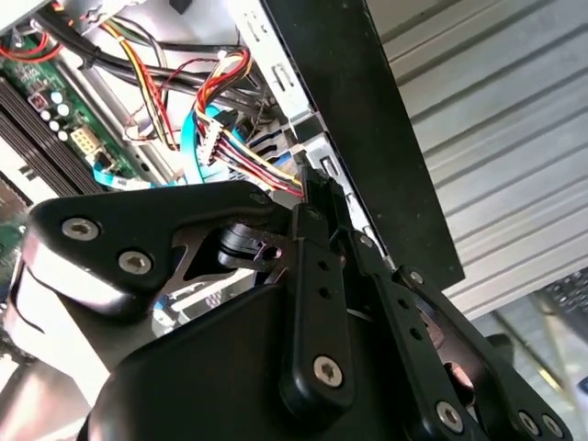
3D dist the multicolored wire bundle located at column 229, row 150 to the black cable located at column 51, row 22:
5.7 in
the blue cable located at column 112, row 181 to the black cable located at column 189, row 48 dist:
4.8 in
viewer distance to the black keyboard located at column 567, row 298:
23.2 in
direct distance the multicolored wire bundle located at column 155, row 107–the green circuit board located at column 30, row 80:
4.8 in
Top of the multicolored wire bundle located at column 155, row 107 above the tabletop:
3.1 in
